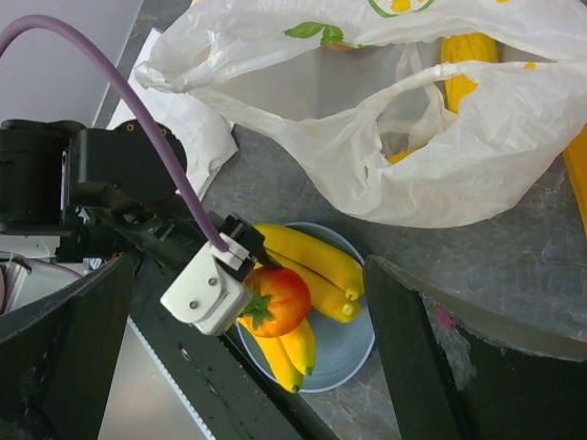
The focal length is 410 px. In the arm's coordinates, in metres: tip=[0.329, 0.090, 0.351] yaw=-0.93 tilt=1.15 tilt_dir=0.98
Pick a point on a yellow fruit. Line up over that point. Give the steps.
Yellow fruit: at (298, 341)
Spot straight below the gripper: (449, 276)
Error right in the image ≈ -0.139 m
Error up in the image ≈ -0.066 m
Image right, in the arm's axes = (cos(yaw), sin(yaw)) = (cos(-0.93), sin(-0.93)) = (0.598, -0.802)
Image up, in the arm's axes = (-sin(yaw), cos(yaw)) = (0.802, 0.598)
Move = error right × image right + error up × image up = -0.139 × (0.598, -0.802) + (-0.066) × (0.802, 0.598) = (-0.136, 0.072) m
Goal = tip + move = (0.329, 0.090) + (-0.136, 0.072) = (0.193, 0.162) m
Distance to move = √((-0.136)² + 0.072²) = 0.154 m
Lined up before moving (within 0.02 m)? 0.154 ≥ 0.02, so no
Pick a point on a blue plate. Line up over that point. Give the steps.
Blue plate: at (344, 346)
Spot straight below the gripper: (449, 276)
Error right in the image ≈ -0.120 m
Error up in the image ≈ -0.077 m
Image right, in the arm's axes = (cos(yaw), sin(yaw)) = (cos(-0.93), sin(-0.93)) = (0.598, -0.802)
Image up, in the arm's axes = (-sin(yaw), cos(yaw)) = (0.802, 0.598)
Move = error right × image right + error up × image up = -0.120 × (0.598, -0.802) + (-0.077) × (0.802, 0.598) = (-0.134, 0.050) m
Goal = tip + move = (0.329, 0.090) + (-0.134, 0.050) = (0.195, 0.140) m
Distance to move = √((-0.134)² + 0.050²) = 0.143 m
Lined up before moving (within 0.02 m)? 0.143 ≥ 0.02, so no
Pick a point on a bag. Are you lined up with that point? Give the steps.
Bag: at (247, 51)
Spot straight below the gripper: (449, 276)
Error right in the image ≈ -0.081 m
Error up in the image ≈ 0.167 m
Image right, in the arm's axes = (cos(yaw), sin(yaw)) = (cos(-0.93), sin(-0.93)) = (0.598, -0.802)
Image up, in the arm's axes = (-sin(yaw), cos(yaw)) = (0.802, 0.598)
Move = error right × image right + error up × image up = -0.081 × (0.598, -0.802) + 0.167 × (0.802, 0.598) = (0.085, 0.165) m
Goal = tip + move = (0.329, 0.090) + (0.085, 0.165) = (0.414, 0.255) m
Distance to move = √(0.085² + 0.165²) = 0.186 m
Lined up (within 0.02 m)? 0.186 ≥ 0.02, so no
